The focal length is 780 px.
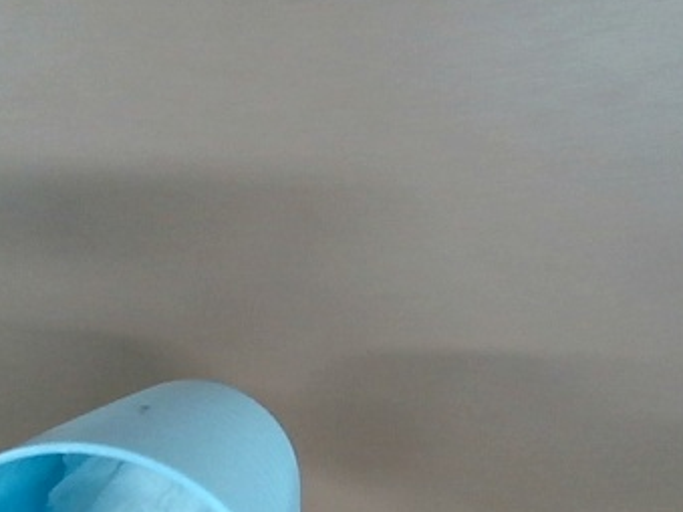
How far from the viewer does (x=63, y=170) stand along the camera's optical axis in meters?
0.277

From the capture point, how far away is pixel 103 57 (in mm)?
269

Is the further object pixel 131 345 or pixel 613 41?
pixel 131 345

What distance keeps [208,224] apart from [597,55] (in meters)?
0.144

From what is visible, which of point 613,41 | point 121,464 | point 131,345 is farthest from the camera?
point 131,345

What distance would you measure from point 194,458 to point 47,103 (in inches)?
6.35

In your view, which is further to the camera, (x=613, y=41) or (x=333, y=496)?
(x=333, y=496)

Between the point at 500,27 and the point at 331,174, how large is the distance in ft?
0.244

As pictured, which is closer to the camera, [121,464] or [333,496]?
[121,464]

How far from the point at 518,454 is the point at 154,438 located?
164mm

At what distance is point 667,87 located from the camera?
10.38 inches

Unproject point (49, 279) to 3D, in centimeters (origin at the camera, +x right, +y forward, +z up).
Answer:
(-10.7, 28.4, -0.9)

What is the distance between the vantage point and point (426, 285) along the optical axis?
279mm

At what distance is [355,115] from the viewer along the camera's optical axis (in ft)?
0.884

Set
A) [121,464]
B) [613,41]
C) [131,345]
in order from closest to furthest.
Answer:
[121,464], [613,41], [131,345]

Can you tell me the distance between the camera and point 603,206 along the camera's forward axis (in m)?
0.272

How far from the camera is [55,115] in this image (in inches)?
10.76

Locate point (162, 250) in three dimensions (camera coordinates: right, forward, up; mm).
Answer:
(-64, 280, 2)

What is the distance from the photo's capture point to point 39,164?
0.276 m

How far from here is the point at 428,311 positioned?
0.281 m

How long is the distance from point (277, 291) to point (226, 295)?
1.8 centimetres

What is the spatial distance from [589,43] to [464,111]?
0.046 m

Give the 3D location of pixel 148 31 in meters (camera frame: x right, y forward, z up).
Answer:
(-0.065, 0.267, 0.076)
